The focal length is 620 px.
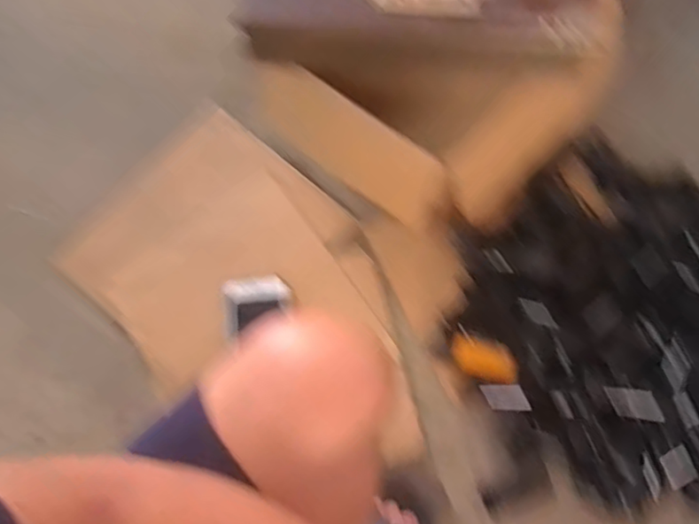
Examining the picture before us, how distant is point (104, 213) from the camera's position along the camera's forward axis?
80.4 cm

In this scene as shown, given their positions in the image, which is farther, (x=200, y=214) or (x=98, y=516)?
(x=200, y=214)

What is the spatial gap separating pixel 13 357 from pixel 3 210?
0.206m

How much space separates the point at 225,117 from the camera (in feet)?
2.661

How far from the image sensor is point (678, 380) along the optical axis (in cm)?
67.4

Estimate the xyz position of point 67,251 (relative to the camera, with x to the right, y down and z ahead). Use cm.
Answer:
(-35.6, -1.3, 80.0)

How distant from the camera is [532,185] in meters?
0.766

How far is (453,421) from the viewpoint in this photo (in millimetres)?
731

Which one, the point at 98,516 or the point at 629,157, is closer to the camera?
the point at 98,516

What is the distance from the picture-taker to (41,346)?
0.854 metres

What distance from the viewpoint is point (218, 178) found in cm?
81.4

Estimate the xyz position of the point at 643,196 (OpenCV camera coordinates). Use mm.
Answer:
(373, -83, 769)

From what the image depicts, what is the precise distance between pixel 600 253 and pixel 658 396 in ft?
0.575

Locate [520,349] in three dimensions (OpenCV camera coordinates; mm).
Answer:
(203, 104, 727)

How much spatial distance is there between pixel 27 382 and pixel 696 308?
858 millimetres

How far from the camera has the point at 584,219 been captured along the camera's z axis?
2.447 feet

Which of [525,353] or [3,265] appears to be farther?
[3,265]

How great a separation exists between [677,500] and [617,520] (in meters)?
0.071

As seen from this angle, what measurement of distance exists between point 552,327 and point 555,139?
234 millimetres

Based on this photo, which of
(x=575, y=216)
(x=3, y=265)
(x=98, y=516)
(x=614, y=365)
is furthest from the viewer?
(x=3, y=265)

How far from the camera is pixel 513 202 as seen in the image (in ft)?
2.484

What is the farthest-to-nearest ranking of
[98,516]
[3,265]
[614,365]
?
[3,265]
[614,365]
[98,516]

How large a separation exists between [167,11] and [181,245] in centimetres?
32.3
